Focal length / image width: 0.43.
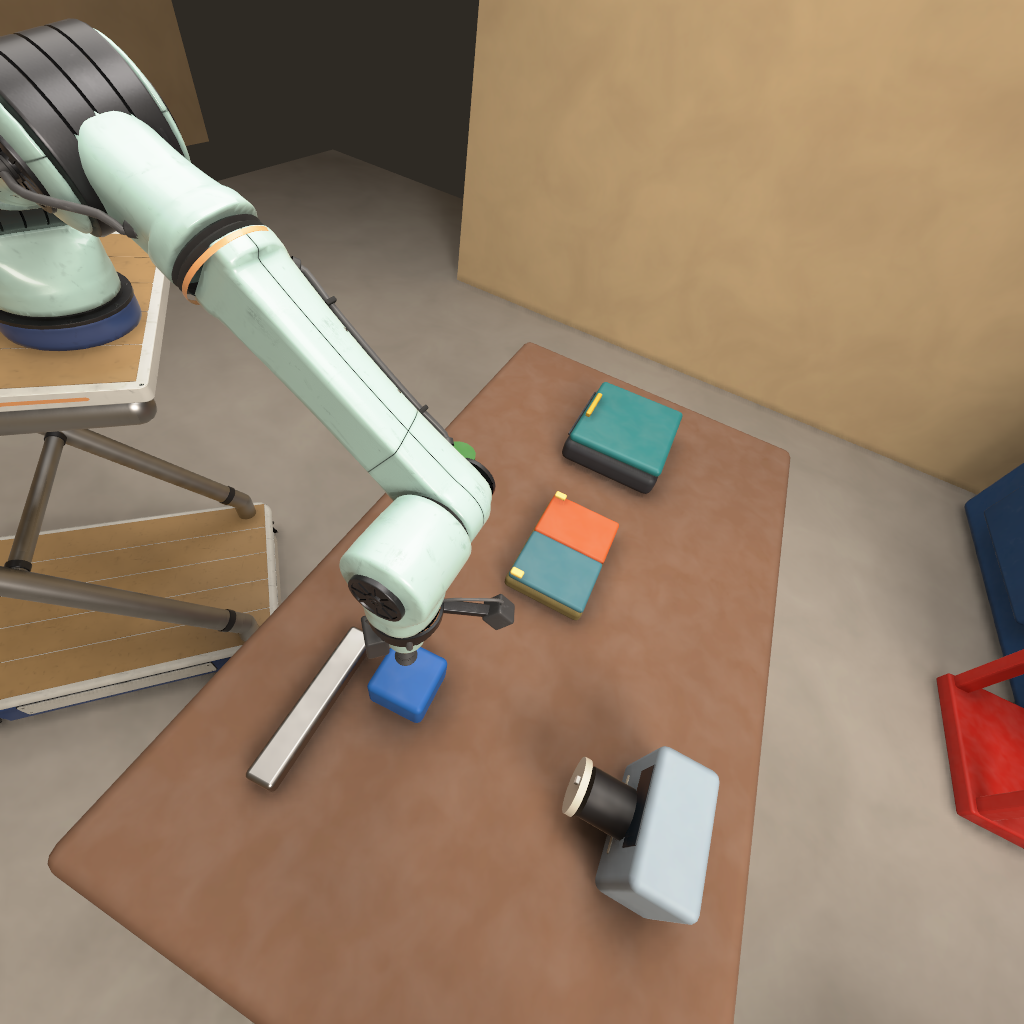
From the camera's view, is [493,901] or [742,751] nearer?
[493,901]

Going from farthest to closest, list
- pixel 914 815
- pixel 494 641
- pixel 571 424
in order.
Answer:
pixel 914 815 → pixel 571 424 → pixel 494 641

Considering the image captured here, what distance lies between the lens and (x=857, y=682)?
1.663 m

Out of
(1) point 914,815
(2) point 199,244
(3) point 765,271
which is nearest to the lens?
(2) point 199,244

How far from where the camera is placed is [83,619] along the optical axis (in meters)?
1.222

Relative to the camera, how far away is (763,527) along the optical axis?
921 mm

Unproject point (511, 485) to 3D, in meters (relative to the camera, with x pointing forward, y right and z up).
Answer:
(0.875, -0.001, 0.049)

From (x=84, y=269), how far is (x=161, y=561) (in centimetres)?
96.7

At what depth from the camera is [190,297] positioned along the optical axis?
7.808ft

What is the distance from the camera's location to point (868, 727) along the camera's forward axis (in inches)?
61.57

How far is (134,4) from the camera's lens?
291.6cm

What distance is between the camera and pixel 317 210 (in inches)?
127.18

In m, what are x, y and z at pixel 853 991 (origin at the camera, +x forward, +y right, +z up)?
(1.133, 0.825, -1.158)

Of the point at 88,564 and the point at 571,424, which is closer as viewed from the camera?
the point at 571,424

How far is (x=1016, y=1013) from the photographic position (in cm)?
116.1

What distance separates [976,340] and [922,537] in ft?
2.936

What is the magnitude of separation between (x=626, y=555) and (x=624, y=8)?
2329 millimetres

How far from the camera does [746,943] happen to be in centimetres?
115.5

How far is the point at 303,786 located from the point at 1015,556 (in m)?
2.565

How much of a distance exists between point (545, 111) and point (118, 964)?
3.201 m

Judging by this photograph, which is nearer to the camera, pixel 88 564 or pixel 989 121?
pixel 88 564

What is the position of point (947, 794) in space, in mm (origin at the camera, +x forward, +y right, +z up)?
(1470, 1364, -885)

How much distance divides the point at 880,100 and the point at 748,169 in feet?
1.474
